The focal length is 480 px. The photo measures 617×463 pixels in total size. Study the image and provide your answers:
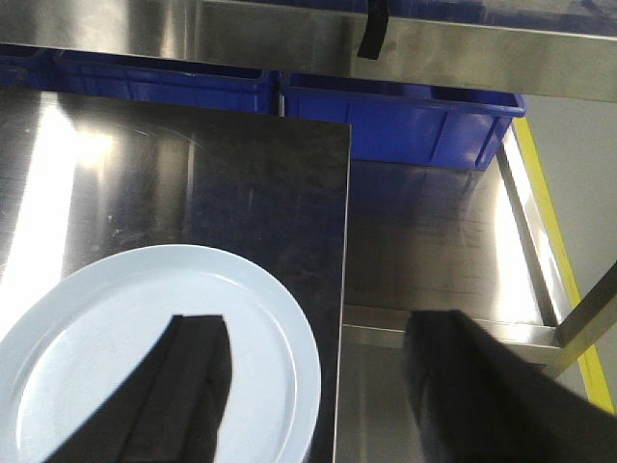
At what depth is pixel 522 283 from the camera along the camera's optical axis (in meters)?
0.89

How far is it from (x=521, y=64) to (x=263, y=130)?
23.5cm

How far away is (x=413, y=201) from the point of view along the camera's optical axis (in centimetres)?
102.4

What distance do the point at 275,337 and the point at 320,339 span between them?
1.15 inches

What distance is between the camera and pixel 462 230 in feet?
3.19

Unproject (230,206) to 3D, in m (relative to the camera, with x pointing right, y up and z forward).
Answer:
(-0.064, 0.009, 0.385)

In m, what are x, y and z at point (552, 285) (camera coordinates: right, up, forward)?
(0.429, -0.119, 0.866)

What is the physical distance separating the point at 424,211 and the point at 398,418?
1.488 ft

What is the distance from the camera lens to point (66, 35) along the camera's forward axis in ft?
1.42

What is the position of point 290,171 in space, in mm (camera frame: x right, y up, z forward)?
(-18, 41, 419)

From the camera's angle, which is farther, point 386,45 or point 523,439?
point 386,45

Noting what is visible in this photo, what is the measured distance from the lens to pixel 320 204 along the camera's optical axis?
39.4 centimetres

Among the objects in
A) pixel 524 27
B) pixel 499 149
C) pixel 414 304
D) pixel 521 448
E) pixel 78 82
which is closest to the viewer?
pixel 521 448

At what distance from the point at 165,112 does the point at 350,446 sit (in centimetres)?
82.8

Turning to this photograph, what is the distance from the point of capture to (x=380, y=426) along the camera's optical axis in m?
1.04

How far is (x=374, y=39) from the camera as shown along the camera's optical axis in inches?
16.24

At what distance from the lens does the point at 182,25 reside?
1.380 feet

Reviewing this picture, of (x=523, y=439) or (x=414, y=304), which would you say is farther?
(x=414, y=304)

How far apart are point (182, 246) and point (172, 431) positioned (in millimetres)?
262

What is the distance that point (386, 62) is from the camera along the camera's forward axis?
431 mm

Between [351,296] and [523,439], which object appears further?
[351,296]

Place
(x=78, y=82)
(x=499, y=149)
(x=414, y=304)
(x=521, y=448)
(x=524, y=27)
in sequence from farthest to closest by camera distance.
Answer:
(x=499, y=149)
(x=78, y=82)
(x=414, y=304)
(x=524, y=27)
(x=521, y=448)

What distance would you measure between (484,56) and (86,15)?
1.137 feet
